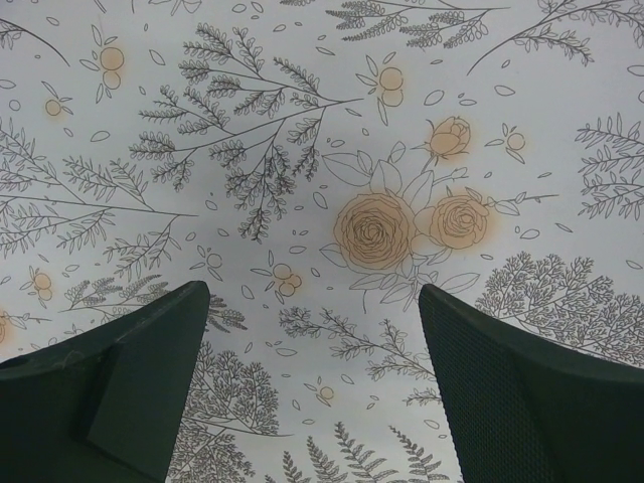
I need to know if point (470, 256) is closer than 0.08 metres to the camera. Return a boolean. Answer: false
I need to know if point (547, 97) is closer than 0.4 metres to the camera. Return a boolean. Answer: true
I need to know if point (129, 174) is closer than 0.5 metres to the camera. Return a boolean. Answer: true
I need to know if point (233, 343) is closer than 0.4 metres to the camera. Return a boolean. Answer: true
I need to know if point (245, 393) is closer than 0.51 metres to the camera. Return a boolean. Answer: true
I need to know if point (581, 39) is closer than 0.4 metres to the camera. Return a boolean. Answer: true
